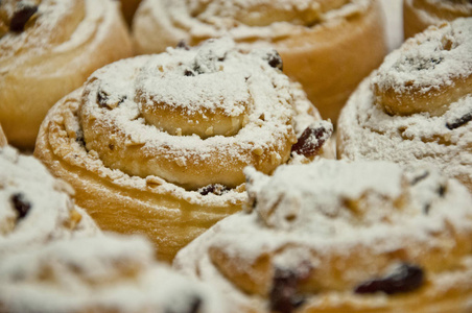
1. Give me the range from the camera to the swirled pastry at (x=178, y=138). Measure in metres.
0.268 metres
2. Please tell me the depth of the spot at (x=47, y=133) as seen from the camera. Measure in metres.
0.289 metres
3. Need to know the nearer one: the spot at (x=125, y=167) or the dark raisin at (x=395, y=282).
the dark raisin at (x=395, y=282)
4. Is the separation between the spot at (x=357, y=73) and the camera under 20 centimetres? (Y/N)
N
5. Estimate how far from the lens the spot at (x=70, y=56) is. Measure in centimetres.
32.6 centimetres
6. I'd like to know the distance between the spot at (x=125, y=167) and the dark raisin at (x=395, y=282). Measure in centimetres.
11.3 centimetres
